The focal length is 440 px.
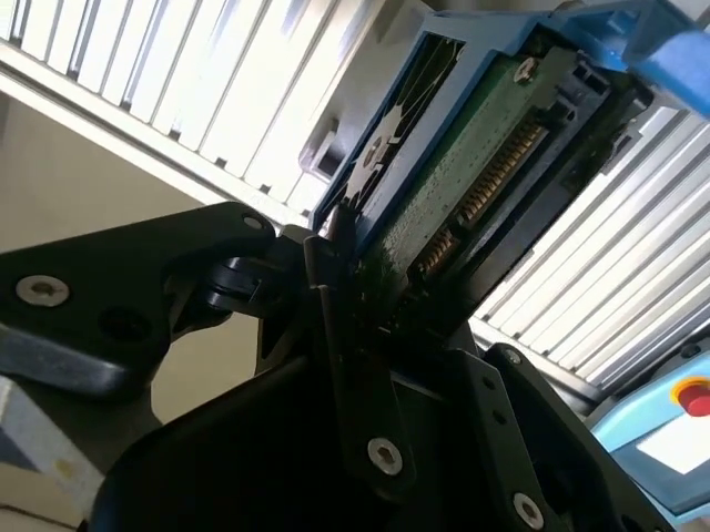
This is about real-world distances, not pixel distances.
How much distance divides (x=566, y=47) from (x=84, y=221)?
151.7 cm

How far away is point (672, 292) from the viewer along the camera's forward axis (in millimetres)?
397

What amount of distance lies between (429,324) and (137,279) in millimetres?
66

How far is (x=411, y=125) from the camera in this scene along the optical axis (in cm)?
14.2

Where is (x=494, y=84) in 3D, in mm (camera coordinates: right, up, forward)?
(33, 42, 104)

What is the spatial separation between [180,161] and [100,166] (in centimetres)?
106.2

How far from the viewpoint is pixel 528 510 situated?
0.069 metres

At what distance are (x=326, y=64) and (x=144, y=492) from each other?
1.039 feet

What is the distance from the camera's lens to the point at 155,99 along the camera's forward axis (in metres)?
0.339

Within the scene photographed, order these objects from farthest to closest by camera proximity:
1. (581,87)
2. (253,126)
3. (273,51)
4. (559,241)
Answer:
(559,241)
(253,126)
(273,51)
(581,87)

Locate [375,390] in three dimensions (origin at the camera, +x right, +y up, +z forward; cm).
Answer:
(0.4, -2.3, 7.9)

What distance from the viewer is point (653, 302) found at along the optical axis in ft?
1.330

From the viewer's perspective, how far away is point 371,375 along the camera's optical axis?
82 mm

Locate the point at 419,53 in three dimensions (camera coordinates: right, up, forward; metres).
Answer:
(0.026, 0.082, 0.170)

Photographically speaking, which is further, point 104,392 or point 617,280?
point 617,280

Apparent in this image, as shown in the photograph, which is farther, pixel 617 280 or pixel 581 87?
pixel 617 280

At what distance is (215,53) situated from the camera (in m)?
0.320

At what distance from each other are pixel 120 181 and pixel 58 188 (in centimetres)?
20.2

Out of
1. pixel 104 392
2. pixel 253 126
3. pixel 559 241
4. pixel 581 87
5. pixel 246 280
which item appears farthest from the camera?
pixel 559 241

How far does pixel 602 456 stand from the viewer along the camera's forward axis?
0.302 ft

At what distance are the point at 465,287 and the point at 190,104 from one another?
1.014 ft

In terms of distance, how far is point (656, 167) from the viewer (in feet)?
1.122

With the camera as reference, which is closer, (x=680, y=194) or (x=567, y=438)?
(x=567, y=438)
